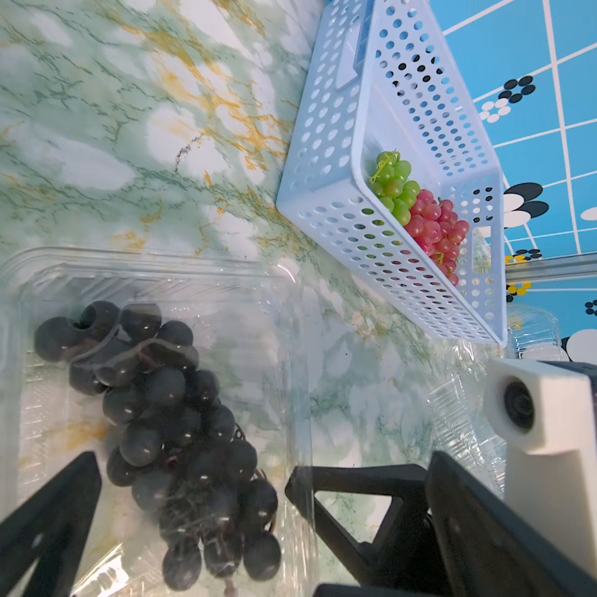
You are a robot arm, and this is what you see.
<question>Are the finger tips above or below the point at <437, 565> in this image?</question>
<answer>Above.</answer>
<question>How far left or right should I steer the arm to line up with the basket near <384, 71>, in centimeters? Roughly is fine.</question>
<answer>right: 15</answer>
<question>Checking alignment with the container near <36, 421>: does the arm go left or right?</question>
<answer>left</answer>
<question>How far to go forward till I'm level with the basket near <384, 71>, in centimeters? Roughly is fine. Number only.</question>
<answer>39</answer>
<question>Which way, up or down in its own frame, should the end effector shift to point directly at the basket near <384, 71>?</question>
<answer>up</answer>
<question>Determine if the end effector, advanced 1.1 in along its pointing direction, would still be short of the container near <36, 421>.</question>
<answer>Yep.</answer>
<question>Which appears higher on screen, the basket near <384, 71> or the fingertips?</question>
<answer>The basket near <384, 71>.</answer>
